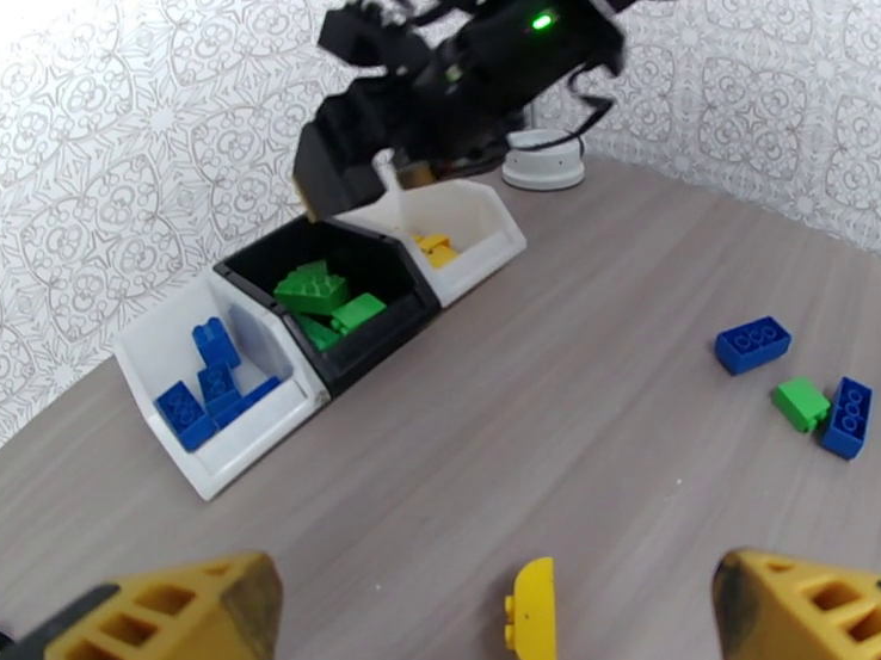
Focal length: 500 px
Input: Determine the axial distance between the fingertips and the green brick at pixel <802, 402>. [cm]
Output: Roughly 19.7 centimeters.
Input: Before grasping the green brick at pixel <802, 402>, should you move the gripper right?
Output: Yes.
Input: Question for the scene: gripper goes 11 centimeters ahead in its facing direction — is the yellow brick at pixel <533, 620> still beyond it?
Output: No.
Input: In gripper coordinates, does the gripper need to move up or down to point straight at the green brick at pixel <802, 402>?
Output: Down.
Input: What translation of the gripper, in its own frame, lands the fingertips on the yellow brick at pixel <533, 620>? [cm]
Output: Right 2.0 centimeters, then down 12.8 centimeters, then forward 6.9 centimeters.
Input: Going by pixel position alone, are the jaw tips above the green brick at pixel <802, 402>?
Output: No.
